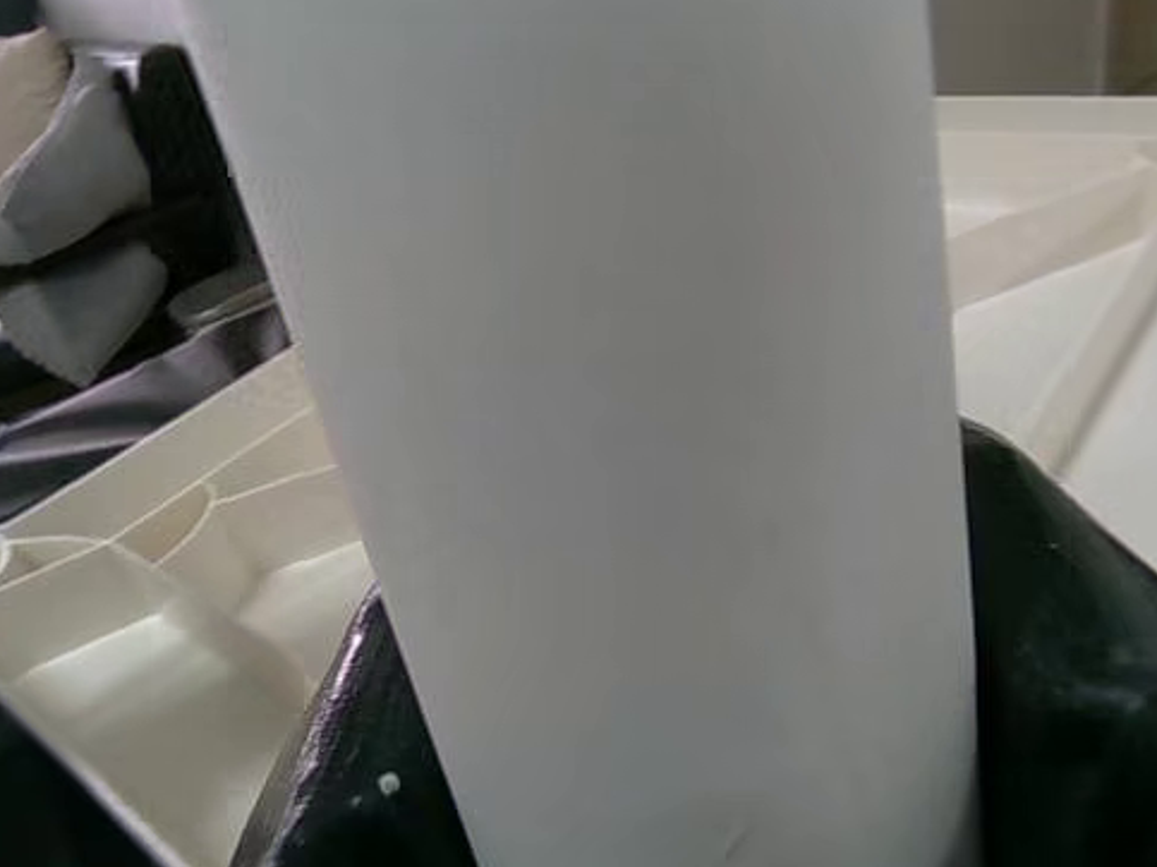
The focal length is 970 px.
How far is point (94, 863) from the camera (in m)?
0.219
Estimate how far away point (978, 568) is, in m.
0.064
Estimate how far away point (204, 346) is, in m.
0.420
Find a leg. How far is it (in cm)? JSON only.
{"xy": [612, 398], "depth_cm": 5.2}
